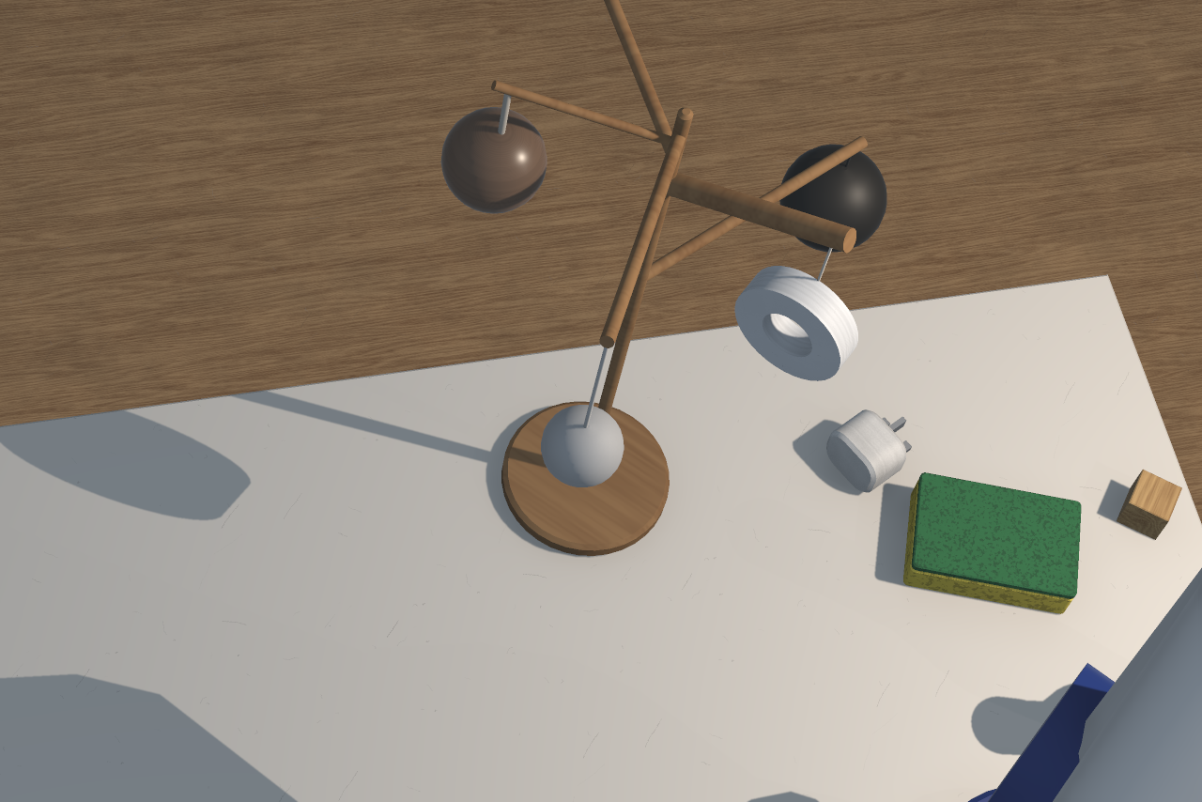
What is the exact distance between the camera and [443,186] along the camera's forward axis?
2886 mm

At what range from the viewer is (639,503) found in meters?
1.70

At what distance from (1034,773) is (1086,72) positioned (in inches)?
71.53

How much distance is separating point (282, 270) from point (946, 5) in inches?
34.88

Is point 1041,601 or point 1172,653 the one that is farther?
point 1041,601

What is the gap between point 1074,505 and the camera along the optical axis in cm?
172.1

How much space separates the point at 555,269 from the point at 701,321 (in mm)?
171

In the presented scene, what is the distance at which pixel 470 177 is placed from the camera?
4.467 ft

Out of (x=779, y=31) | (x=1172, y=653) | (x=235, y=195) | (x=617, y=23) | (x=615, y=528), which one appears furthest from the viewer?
(x=779, y=31)

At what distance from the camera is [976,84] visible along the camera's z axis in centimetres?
305.7

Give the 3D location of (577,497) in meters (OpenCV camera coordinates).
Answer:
(-0.016, 0.063, 1.693)

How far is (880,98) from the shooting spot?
3.03 meters

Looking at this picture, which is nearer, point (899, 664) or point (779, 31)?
point (899, 664)

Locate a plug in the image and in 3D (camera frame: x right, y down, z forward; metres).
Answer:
[868, 450], at (0.177, 0.033, 1.711)

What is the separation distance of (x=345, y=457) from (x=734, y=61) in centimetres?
143.2

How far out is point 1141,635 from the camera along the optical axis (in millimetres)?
1714

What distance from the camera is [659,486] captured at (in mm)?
1705

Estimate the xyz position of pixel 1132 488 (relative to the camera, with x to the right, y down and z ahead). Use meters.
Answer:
(0.359, 0.059, 1.746)
